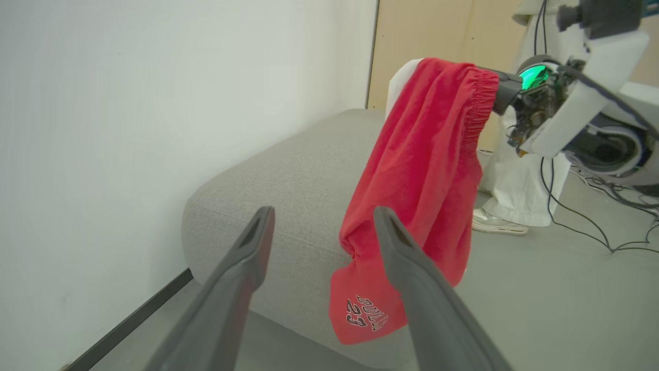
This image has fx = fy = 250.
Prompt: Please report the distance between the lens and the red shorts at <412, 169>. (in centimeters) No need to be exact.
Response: 24

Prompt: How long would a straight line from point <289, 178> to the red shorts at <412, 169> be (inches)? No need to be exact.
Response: 14

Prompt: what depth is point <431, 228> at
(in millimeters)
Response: 243

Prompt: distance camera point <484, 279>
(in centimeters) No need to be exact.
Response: 80

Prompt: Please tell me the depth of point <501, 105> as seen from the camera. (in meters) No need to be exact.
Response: 0.22

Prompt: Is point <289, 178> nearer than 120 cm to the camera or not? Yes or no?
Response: Yes

